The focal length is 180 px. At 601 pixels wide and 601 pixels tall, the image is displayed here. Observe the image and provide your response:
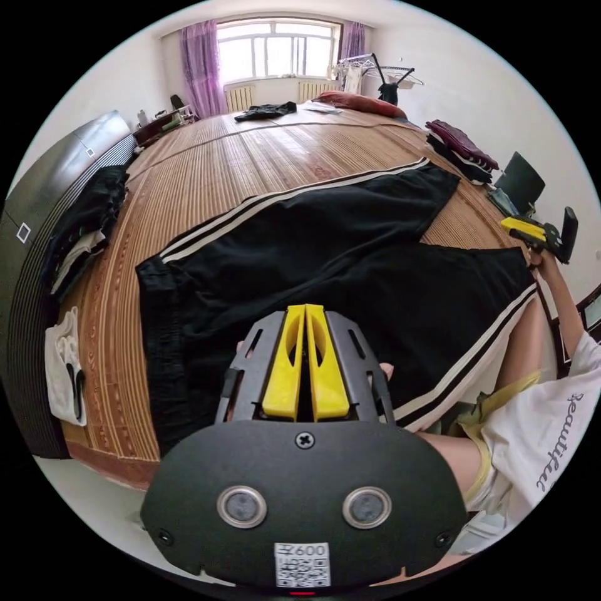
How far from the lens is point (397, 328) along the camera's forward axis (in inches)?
11.39

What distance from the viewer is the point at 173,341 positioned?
0.239 m

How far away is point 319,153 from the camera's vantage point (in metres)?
0.552

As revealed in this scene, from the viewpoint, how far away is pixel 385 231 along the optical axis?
38.2cm

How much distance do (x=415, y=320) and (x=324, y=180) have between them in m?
0.473

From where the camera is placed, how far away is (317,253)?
34.8 cm

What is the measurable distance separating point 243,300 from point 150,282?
0.186 meters

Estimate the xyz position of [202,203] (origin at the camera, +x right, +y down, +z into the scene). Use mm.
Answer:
(-300, -294, 417)

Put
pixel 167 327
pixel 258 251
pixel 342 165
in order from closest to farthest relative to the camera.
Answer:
1. pixel 167 327
2. pixel 258 251
3. pixel 342 165

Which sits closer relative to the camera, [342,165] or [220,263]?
[220,263]

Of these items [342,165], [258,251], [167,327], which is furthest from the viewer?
[342,165]

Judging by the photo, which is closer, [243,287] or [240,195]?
[243,287]

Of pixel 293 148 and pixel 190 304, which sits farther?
pixel 293 148

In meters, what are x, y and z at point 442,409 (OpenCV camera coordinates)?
(0.256, 0.195, 0.231)

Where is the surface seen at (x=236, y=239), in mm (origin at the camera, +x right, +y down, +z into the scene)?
(-150, -142, 356)

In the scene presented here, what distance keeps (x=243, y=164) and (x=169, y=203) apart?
298 mm

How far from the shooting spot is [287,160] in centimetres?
51.6

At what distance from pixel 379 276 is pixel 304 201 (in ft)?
0.851

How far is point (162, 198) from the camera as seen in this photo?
1.431ft

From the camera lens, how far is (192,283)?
29.5 cm

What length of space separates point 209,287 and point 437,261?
1.632 feet

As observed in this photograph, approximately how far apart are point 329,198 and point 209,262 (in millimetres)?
334

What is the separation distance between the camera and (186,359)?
23.8 centimetres
